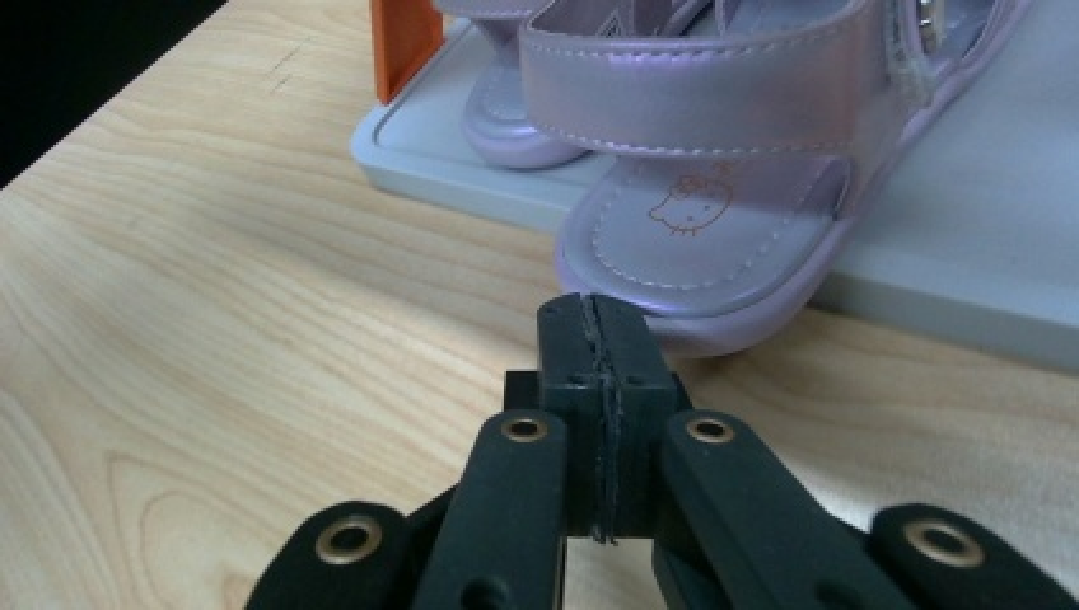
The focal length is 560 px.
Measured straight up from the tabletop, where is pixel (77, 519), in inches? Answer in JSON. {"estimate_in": 0.0}
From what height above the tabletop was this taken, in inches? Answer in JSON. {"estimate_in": 4.5}
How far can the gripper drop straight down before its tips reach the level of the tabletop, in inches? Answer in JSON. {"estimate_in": 0.8}
